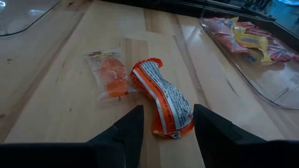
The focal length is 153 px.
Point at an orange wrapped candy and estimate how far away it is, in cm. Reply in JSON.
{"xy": [161, 101], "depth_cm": 10.7}
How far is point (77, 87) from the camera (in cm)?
12.6
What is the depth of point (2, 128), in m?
0.09
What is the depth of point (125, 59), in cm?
16.5
